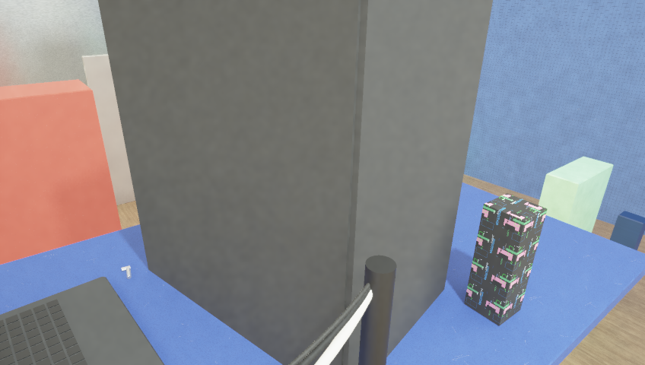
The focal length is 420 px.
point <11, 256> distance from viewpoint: 1757 mm
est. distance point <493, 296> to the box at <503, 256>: 78 mm
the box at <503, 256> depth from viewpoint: 652 mm
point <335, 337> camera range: 390 mm
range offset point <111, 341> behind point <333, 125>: 221 mm
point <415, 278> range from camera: 635 mm
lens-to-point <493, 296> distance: 686 mm
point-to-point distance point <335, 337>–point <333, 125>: 201 mm
